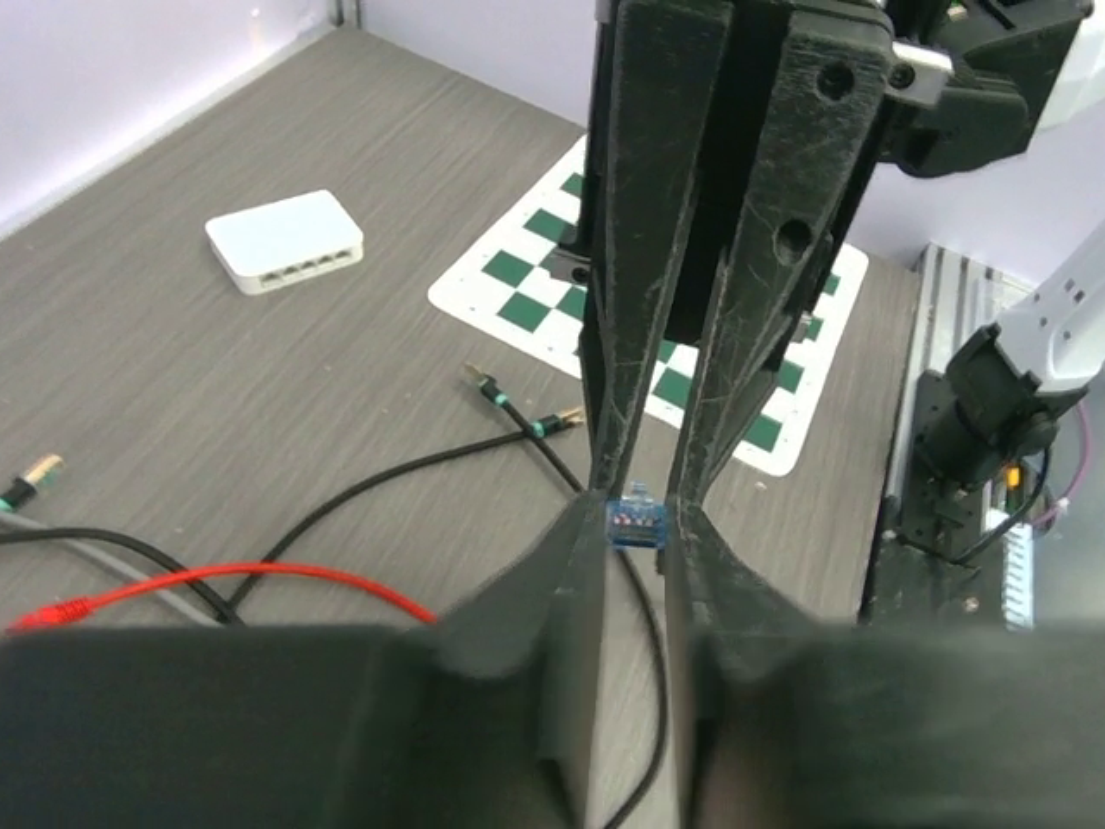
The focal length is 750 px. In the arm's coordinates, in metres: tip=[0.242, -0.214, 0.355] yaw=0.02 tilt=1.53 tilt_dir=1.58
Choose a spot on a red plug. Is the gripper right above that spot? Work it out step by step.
Red plug: at (82, 608)
Going straight down, the gripper lands at: (507, 819)
Error right in the image ~ -0.241 m
Error up in the image ~ 0.089 m
Image right, in the arm's axes = (cos(yaw), sin(yaw)) = (cos(0.02), sin(0.02)) = (1.000, 0.020)
Image up, in the arm's axes = (-sin(yaw), cos(yaw)) = (-0.020, 1.000)
Move = error right * image right + error up * image up = -0.241 * (1.000, 0.020) + 0.089 * (-0.020, 1.000) = (-0.243, 0.084) m
Goal = tip + move = (0.242, -0.214) + (-0.243, 0.084) = (-0.001, -0.130) m
Length of the move = sqrt((-0.243)**2 + 0.084**2) = 0.257 m
Lined up (within 0.02 m)? 0.257 >= 0.02, so no
